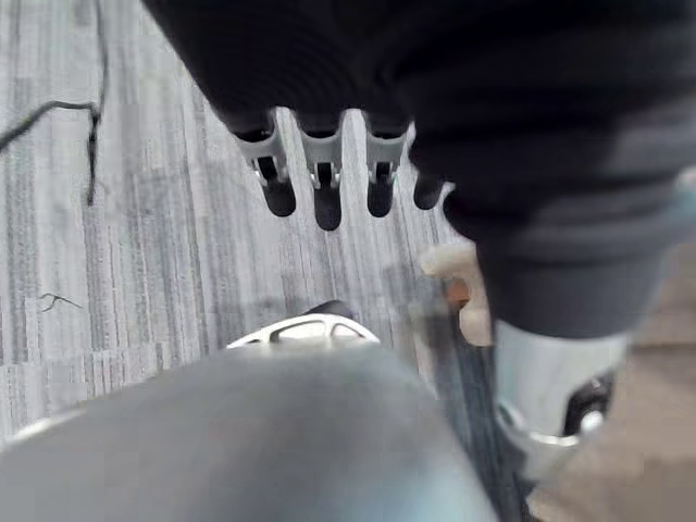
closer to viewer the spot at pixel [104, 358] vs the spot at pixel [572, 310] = spot at pixel [572, 310]
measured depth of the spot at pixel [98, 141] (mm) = 567
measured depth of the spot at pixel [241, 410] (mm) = 108
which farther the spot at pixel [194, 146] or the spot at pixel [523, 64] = spot at pixel [194, 146]
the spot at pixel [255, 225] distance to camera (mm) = 584
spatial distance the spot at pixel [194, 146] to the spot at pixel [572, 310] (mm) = 662
